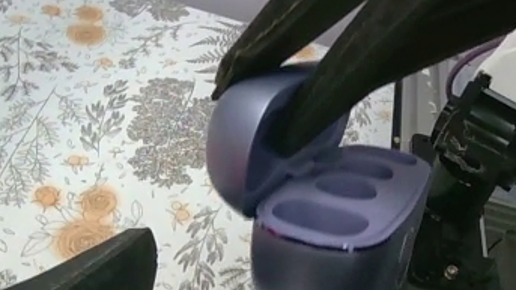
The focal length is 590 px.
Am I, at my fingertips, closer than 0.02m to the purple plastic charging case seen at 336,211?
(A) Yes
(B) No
B
